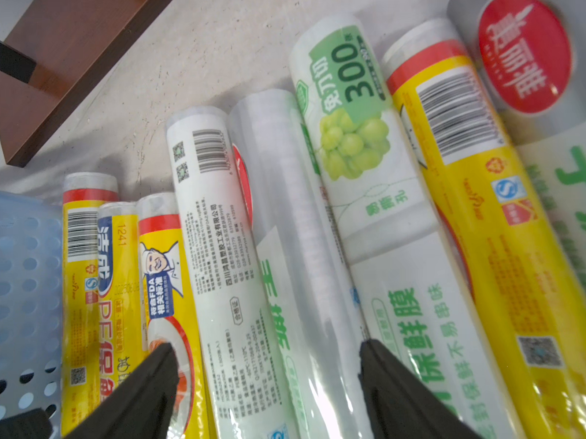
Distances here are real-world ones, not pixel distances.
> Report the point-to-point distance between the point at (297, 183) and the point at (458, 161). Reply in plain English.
It's about 7.5 centimeters.
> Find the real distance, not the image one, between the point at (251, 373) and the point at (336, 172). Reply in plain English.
That's roughly 11.1 centimeters.
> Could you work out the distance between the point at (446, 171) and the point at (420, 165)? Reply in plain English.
Somewhere around 1.1 centimeters.
